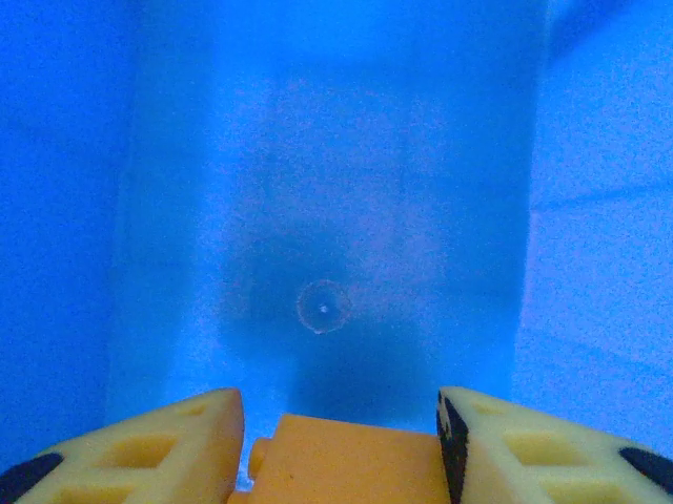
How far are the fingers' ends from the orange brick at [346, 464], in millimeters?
13 millimeters

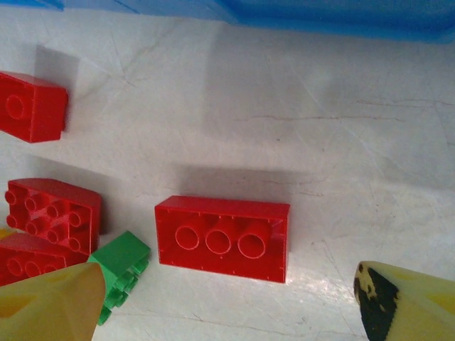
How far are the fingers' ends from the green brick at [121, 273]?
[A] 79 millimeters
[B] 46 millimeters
A

